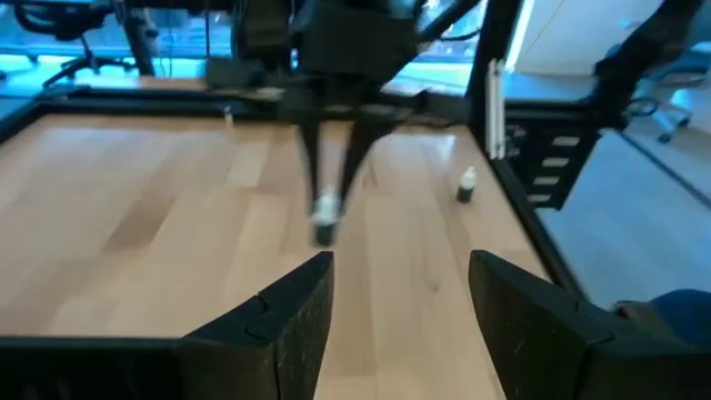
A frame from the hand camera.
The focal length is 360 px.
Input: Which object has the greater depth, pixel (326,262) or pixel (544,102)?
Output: pixel (544,102)
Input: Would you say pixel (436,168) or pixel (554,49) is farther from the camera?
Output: pixel (554,49)
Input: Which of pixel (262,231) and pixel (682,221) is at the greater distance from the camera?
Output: pixel (682,221)
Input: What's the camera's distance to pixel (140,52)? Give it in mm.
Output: 1913 mm
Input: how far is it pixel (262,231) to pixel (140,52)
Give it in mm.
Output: 2025 mm
